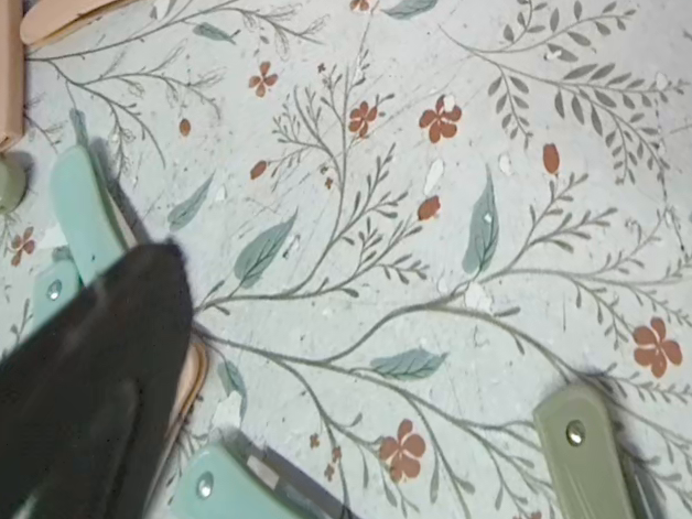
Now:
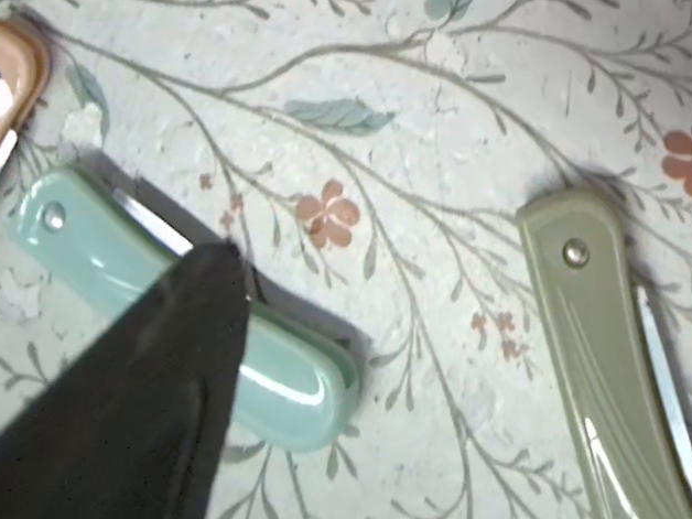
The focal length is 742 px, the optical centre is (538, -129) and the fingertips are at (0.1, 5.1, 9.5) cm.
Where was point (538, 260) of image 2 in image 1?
[550, 448]
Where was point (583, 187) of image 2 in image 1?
[579, 383]
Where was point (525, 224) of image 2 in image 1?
[539, 420]
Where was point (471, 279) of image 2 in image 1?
[508, 486]
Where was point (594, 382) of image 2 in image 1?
out of view
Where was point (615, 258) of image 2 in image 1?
[605, 435]
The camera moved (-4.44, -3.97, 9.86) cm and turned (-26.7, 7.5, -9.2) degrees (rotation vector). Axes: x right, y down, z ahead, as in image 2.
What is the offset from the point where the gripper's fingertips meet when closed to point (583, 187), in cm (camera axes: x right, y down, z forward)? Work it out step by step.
In image 1: (579, 383)
Lens distortion: small, but non-square pixels can throw off triangulation
Depth by eye: about 16.6 cm
Right of the camera: about 1.0 cm
Down from the camera: about 6.6 cm
From the fingertips = (right, down, depth) - fingertips = (1.0, 6.6, 16.6) - (0.1, 5.1, 9.5) = (0.9, 1.5, 7.1) cm
If I closed now, would that point be between the fingertips? no
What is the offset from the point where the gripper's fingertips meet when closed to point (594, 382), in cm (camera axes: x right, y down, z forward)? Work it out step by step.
In image 1: out of view, so can't triangulate
Depth by eye: about 15.4 cm
Right of the camera: about 1.2 cm
Down from the camera: about 9.9 cm
From the fingertips = (right, down, depth) - fingertips = (1.2, 9.9, 15.4) - (0.1, 5.1, 9.5) = (1.1, 4.8, 5.9) cm
If I closed now, would that point be between the fingertips? no
